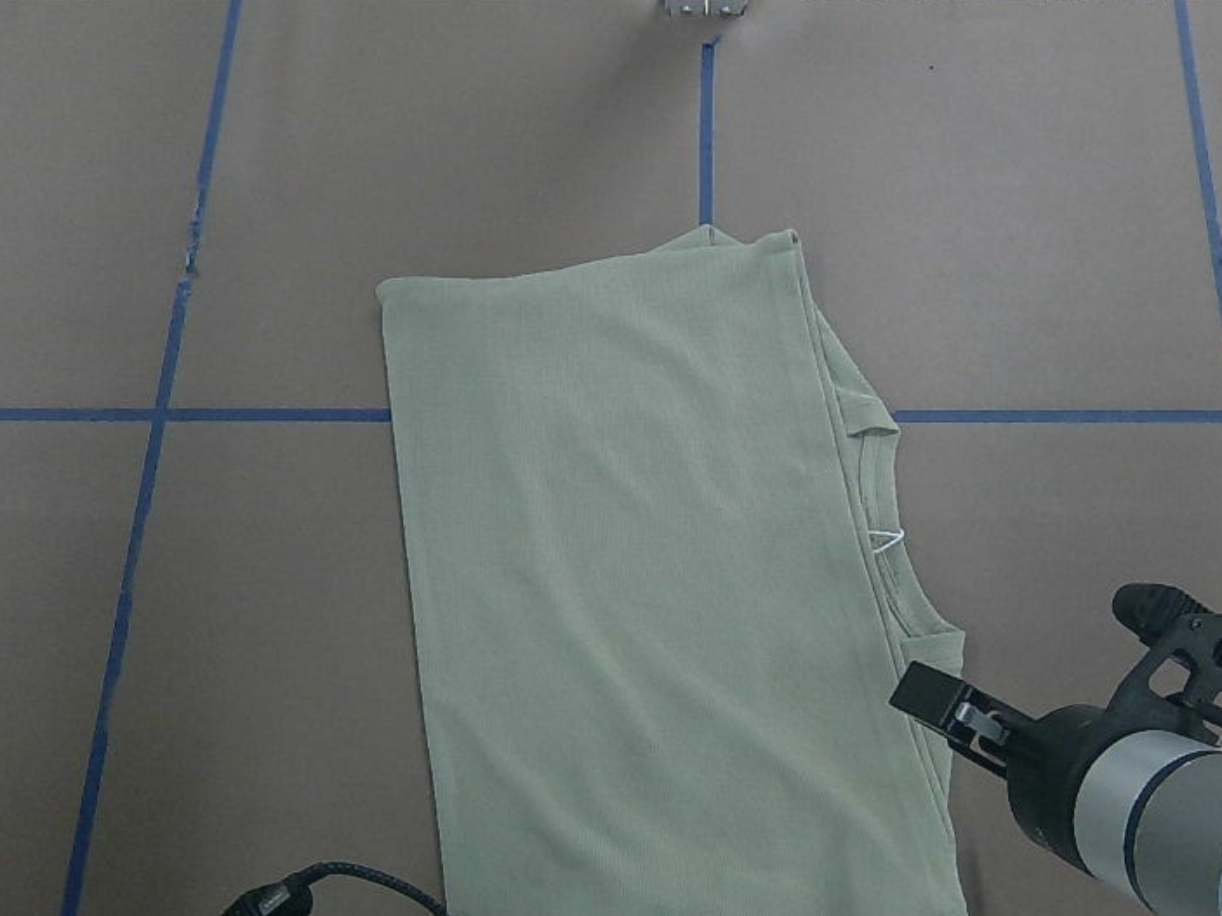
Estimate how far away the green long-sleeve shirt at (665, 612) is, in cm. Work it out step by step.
Opposite edges: (418, 639), (912, 585)
Physical size ≈ 34.1 cm
Size in the image = √((912 − 418)² + (639 − 585)²) = 497 px
Focal length ≈ 1220 px
Depth = focal length × physical size ÷ size in the image = 1220 × 34.1 ÷ 497 = 83.7 cm
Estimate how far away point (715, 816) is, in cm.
78.6
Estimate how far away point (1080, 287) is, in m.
0.939
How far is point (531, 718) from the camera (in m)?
0.808
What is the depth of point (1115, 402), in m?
0.906
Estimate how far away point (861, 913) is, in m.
0.758
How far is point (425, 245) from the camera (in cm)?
94.6
